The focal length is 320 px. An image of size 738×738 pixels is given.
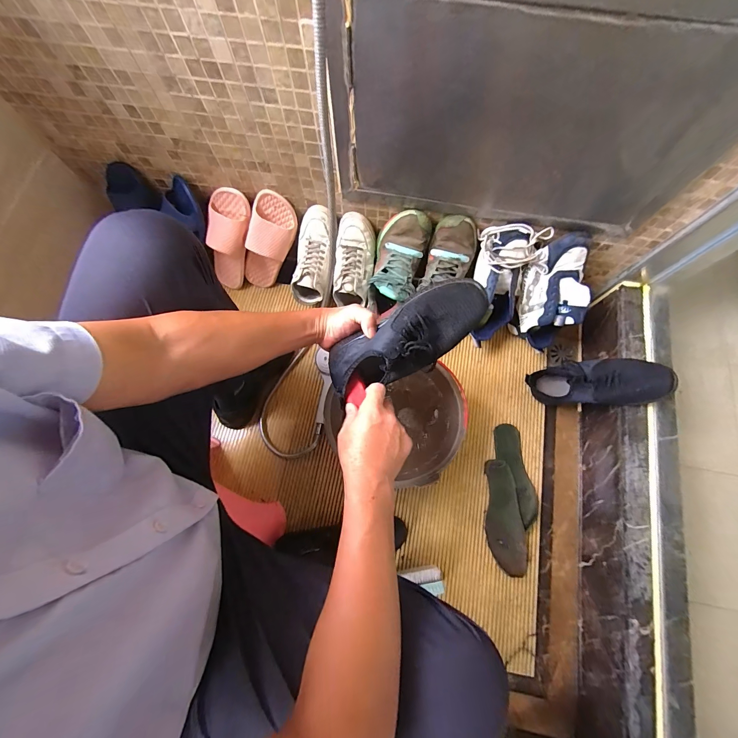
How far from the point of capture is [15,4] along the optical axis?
0.469 meters

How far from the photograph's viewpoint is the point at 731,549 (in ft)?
2.461

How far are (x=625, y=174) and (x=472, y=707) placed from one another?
770 mm

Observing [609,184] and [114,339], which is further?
[609,184]

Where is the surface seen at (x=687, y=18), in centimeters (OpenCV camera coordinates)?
(35.6, -39.2, 35.8)

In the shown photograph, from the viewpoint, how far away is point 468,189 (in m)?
0.625

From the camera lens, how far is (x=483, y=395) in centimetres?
82.6

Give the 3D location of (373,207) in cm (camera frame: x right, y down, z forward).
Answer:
(0.9, -35.4, 70.2)

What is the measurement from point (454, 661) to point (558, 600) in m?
0.558

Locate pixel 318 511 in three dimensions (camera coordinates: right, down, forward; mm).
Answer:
(-114, 323, 728)

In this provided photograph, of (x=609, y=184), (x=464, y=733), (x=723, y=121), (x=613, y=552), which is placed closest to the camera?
(x=464, y=733)

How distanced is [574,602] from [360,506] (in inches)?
26.64

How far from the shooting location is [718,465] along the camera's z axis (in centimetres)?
79.2

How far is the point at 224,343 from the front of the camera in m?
0.402

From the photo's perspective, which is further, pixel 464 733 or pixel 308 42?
pixel 308 42

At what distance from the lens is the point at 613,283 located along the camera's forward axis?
30.75 inches

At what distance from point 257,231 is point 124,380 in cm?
52.9

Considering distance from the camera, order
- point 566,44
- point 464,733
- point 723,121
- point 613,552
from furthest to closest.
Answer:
point 613,552 → point 723,121 → point 566,44 → point 464,733

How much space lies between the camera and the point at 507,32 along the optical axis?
15.42 inches

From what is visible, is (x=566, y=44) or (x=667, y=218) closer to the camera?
(x=566, y=44)

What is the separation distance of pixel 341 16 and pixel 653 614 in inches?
41.43

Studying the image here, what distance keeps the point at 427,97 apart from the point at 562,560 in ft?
3.099

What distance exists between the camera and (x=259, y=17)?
426mm
